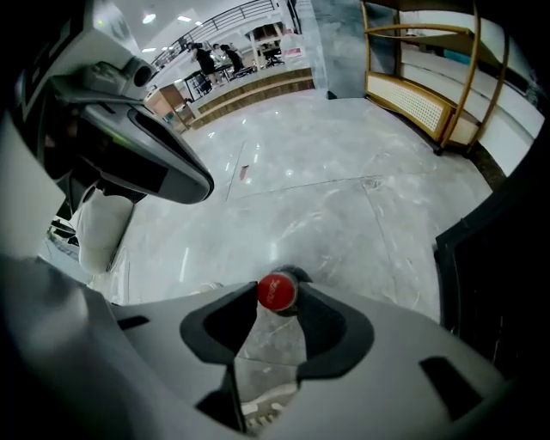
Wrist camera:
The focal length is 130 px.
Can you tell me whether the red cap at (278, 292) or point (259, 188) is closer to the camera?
the red cap at (278, 292)
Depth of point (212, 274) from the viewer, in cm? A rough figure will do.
29 cm
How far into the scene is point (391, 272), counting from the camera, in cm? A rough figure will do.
19 cm
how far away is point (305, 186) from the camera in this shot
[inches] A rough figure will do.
13 in
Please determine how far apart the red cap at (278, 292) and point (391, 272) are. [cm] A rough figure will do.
24 cm
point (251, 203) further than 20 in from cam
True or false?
false
